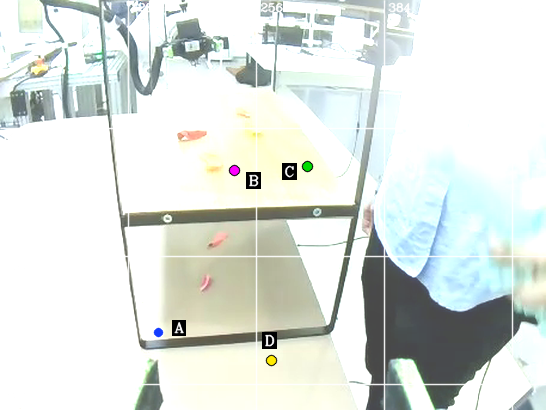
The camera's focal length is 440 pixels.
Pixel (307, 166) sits 16.2 inches from the camera.
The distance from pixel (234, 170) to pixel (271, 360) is 7.4 inches.
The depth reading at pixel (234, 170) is 16.0 inches.
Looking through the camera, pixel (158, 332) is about 17.5 inches away.
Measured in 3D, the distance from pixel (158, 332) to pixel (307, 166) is 9.3 inches.
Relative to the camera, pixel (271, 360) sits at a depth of 16.1 inches.
